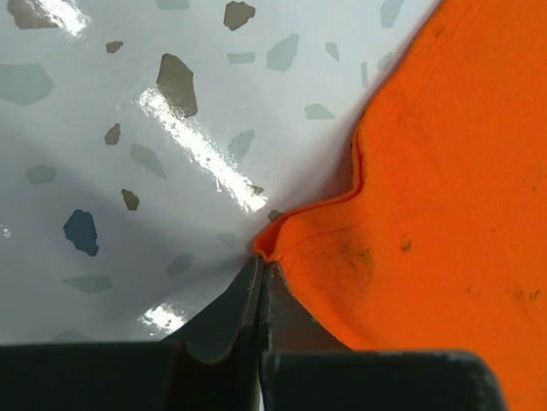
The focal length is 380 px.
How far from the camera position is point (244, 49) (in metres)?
0.14

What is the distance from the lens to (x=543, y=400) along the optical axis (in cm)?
30.8

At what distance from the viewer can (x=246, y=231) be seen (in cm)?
15.3

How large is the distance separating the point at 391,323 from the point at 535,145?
0.456ft

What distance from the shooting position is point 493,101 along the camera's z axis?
19.9 cm

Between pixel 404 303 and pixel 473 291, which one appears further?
pixel 473 291

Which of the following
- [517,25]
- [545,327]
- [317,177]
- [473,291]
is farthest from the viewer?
[545,327]

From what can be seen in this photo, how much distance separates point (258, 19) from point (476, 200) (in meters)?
0.15

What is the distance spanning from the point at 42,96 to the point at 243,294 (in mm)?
80

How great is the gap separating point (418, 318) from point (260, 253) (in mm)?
114

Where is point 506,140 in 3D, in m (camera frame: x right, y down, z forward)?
(0.131, -0.037, 0.210)

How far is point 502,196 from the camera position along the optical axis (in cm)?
22.0

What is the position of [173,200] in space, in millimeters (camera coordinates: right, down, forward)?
(-35, -2, 136)

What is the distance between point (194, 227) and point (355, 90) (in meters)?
0.09

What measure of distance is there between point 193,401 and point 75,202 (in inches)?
3.77

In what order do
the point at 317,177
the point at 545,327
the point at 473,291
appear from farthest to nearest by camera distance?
the point at 545,327 → the point at 473,291 → the point at 317,177

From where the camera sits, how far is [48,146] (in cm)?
11.4

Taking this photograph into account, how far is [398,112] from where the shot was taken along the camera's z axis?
0.17 metres

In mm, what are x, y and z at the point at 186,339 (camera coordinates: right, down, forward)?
(-17, 26, 76)

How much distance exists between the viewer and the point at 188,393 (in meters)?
0.04

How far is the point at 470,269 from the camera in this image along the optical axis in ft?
0.73

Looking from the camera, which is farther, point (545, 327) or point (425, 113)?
point (545, 327)

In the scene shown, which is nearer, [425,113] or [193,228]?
[193,228]
